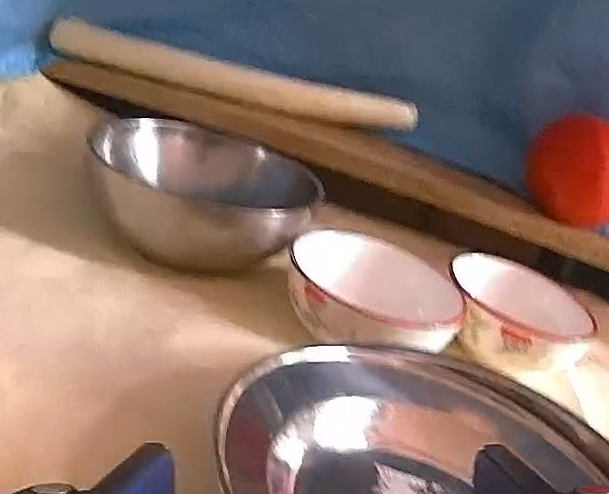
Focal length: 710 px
The spot at pixel column 17, row 336 from the spot at pixel column 452, row 156, distance (m)? A rough figure will do. Just the number.
=> 0.30
the depth at the spot at pixel column 310, row 336 (m)? A rough figure will do. Just the number.
=> 0.32
Distance of the spot at pixel column 17, row 336 from the lens (m)? A rough figure will do. Just the number.
=> 0.25
What's the range from the camera to the spot at pixel column 452, row 156 (m)? A rough figure will do. Just the number.
=> 0.45
I'd like the distance from the camera to the spot at pixel column 549, row 340. Answer in m. A rough figure will do. Just the number.
=> 0.33
Which is nearer in depth, the spot at pixel column 516, row 173 or the spot at pixel column 79, row 470?
=> spot at pixel column 79, row 470
